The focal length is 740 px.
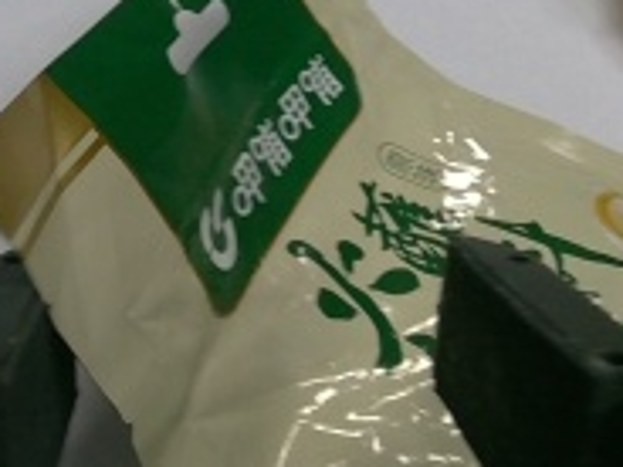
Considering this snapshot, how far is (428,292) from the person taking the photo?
0.437 feet

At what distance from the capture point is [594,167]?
7.30 inches

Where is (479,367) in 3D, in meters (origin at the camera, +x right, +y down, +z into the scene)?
(0.020, 0.016, 0.093)

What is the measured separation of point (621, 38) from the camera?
0.223 metres

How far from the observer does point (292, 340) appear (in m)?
0.114

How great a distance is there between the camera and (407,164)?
162mm

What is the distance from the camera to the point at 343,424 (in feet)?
0.347

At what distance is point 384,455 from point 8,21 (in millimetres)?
129

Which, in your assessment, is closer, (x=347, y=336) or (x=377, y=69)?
(x=347, y=336)

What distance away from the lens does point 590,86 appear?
20.8 cm

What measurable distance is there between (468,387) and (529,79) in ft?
0.419

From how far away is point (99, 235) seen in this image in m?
0.082

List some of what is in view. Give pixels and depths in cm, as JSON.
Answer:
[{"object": "green-and-cream pouch", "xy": [411, 353], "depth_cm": 12.0}]

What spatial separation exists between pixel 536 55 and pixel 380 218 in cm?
9.2

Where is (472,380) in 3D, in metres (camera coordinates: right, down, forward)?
(0.019, 0.018, 0.094)

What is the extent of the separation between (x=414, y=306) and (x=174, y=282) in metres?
0.050

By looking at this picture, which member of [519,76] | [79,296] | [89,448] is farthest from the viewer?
[519,76]

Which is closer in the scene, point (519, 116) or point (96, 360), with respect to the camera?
point (96, 360)
